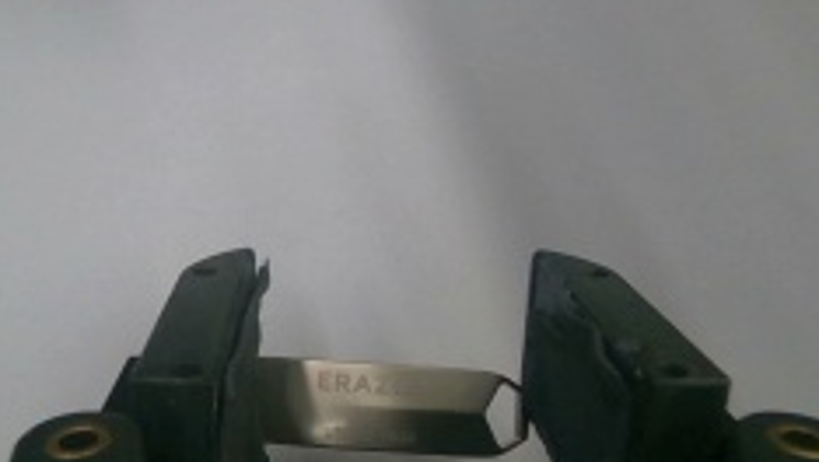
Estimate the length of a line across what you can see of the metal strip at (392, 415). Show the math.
Real span: about 1.1 cm
Edges: (390, 449), (395, 365)
Span in the image = sqrt((395 - 390)^2 + (449 - 365)^2) = 84 px
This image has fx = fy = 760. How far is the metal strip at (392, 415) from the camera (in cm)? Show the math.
Depth = focal length * real span / span in the image = 760 * 1.1 / 84 = 10.0 cm
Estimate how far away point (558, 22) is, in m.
0.178
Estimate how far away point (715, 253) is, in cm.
14.7
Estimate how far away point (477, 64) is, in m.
0.169
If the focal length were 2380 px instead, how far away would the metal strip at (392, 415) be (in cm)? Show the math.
Depth = focal length * real span / span in the image = 2380 * 1.1 / 84 = 31.2 cm
